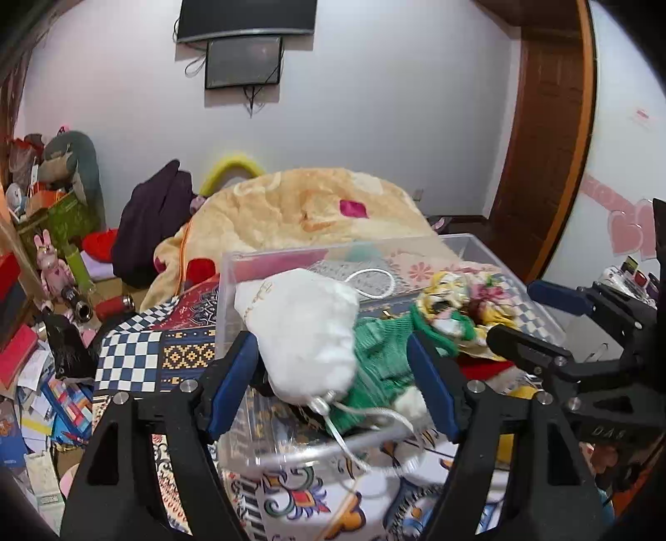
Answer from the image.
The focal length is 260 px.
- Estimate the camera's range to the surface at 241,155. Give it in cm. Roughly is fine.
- 128 centimetres
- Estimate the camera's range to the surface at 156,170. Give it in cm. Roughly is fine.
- 113 centimetres
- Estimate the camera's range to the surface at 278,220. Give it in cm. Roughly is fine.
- 67 centimetres
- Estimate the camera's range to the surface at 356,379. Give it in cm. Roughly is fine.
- 14 centimetres
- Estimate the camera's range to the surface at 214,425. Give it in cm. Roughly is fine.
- 6 centimetres
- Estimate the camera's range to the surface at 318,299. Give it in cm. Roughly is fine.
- 15 centimetres
